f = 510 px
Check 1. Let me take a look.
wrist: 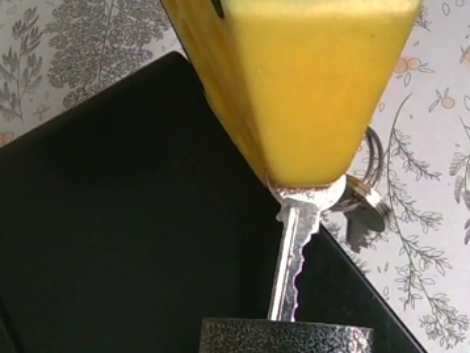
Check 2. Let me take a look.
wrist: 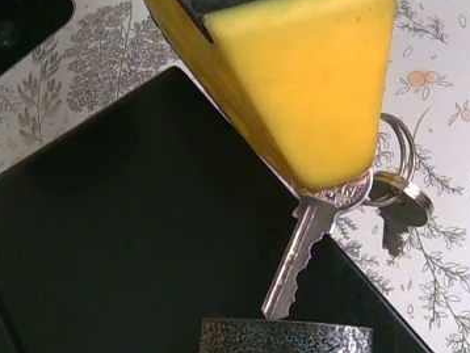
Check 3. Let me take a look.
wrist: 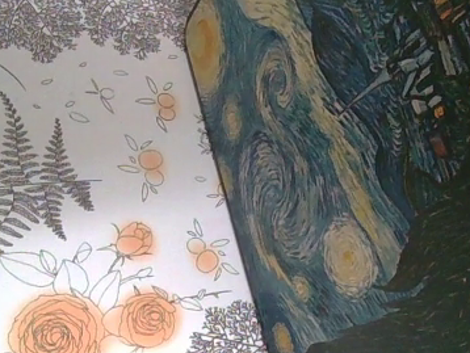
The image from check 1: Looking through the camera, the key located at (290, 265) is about 0.10 metres away.
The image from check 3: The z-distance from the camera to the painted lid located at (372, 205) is 0.18 metres.
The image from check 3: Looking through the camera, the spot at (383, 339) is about 0.18 metres away.
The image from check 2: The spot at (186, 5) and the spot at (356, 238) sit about 0.23 metres from each other.
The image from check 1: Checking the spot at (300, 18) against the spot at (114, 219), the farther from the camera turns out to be the spot at (114, 219).
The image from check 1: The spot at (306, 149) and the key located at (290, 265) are 0.02 metres apart.
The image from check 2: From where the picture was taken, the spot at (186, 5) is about 0.09 metres away.
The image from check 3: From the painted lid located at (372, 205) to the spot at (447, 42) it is 0.06 metres.
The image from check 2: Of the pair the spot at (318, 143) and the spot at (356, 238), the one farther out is the spot at (356, 238).
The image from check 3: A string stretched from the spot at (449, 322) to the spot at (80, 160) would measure 0.19 metres.
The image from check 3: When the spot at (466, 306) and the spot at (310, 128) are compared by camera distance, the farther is the spot at (310, 128).
